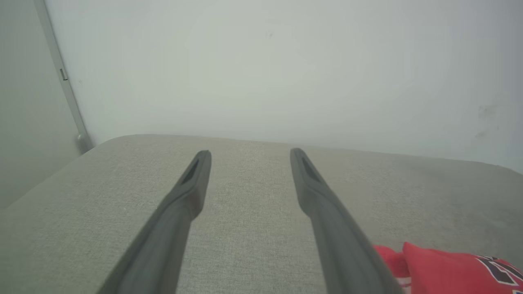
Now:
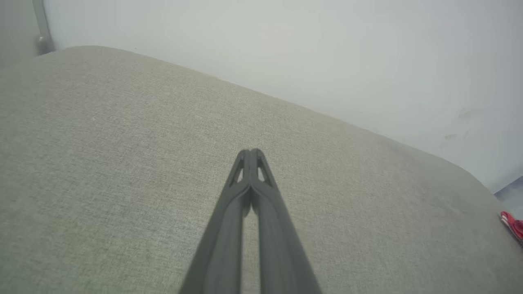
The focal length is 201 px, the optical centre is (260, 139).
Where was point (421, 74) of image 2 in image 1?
[422, 84]
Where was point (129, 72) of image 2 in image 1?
[151, 156]
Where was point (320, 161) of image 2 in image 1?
hidden
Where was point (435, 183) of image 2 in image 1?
[469, 197]
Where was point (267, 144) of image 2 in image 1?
[278, 197]
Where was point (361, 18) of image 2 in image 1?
[345, 53]
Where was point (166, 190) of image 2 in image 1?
[188, 266]
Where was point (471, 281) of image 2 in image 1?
out of view
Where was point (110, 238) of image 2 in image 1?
out of view
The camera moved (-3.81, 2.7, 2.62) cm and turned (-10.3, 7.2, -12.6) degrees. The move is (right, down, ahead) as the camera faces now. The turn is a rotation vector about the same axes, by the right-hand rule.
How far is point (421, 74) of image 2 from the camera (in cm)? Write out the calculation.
Match in image 1: (422, 84)
Lens distortion: small
Corrected for the turn = (422, 84) rotated by (10.3, -7.2, 12.6) degrees = (402, 84)
Shift in x = 402 - 421 = -19 px
Pixels from centre = 402 - 260 = 142 px
Depth = (focal length * move right - pixels from centre * move ahead) / shift = (201 * (-3.81) - 142 * 2.62) / (-19) = (-765.81 - 372.04) / (-19) = -1137.85 / (-19) = 59.9 cm
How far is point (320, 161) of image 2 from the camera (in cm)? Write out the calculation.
Match in image 1: hidden, so can't triangulate
Estimated depth: about 31.7 cm
